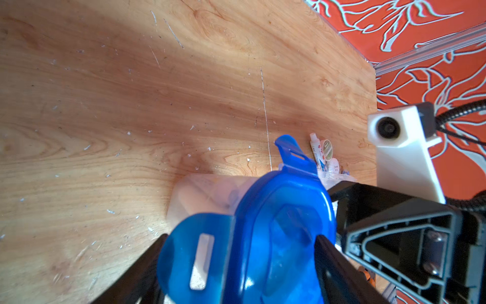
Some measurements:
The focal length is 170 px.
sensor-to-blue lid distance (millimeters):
77
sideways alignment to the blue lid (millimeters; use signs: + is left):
-7
